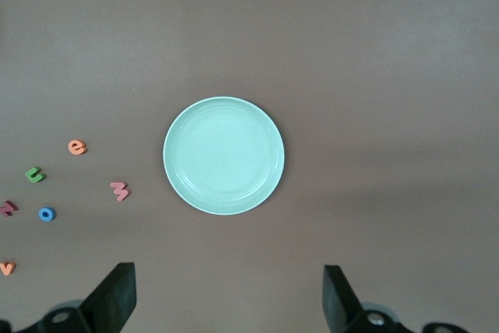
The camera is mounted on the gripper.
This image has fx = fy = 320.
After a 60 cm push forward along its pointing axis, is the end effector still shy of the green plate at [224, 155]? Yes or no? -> No
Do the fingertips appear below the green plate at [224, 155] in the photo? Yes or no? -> Yes
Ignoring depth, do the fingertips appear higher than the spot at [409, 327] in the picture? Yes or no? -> Yes
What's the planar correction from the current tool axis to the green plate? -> Left by 3.5 cm; up by 1.5 cm
